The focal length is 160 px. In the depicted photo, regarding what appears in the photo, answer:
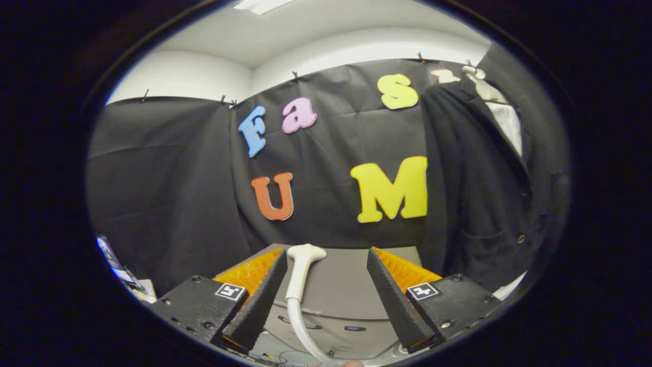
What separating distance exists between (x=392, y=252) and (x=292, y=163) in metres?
0.700

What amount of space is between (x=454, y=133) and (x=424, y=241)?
0.299m

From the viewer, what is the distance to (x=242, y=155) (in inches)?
38.89

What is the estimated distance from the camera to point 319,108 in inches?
31.27

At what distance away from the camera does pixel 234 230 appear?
0.962 metres

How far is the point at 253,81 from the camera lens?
1096 mm

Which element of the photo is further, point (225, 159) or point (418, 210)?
point (225, 159)

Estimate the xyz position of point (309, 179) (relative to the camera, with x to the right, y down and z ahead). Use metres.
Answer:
(-0.111, -0.041, 0.852)

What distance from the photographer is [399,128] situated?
68.3 cm

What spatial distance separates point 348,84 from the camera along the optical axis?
2.351ft

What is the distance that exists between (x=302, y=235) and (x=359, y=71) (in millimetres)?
1136

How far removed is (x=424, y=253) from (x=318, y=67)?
1354 millimetres

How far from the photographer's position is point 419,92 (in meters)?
0.615

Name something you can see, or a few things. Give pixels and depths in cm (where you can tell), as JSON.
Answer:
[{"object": "white hose", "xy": [300, 333]}, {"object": "small lit screen", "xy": [113, 261]}, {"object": "black cloth wall", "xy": [168, 178]}, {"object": "white garment", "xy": [509, 124]}, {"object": "pale hanger", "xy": [481, 83]}, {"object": "grey table", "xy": [346, 285], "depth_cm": 31.4}]

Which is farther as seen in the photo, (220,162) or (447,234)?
(220,162)

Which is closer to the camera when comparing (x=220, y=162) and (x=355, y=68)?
(x=355, y=68)

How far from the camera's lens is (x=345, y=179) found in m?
0.793

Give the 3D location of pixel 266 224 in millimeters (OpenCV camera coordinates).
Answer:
(-416, 281, 977)
